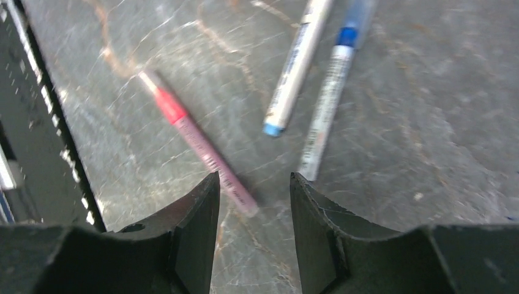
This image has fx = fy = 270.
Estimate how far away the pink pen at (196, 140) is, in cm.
18.4
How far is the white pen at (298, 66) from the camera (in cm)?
16.0
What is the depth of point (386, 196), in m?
0.182
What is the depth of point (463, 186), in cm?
17.9
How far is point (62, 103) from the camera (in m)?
0.183
